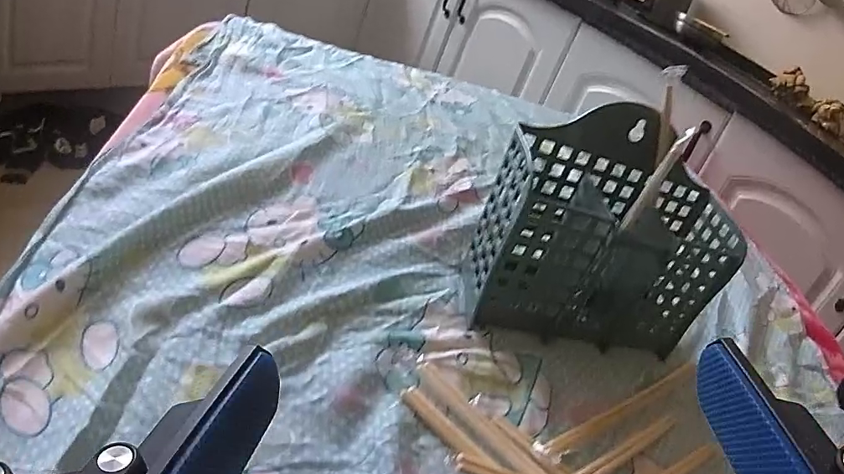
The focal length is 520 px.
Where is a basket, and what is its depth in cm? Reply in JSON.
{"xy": [548, 266], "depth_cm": 32.4}
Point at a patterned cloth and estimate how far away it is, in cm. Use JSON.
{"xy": [297, 203], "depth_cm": 37.9}
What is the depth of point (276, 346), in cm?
26.2
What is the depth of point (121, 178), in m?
0.31
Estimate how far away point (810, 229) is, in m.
0.74
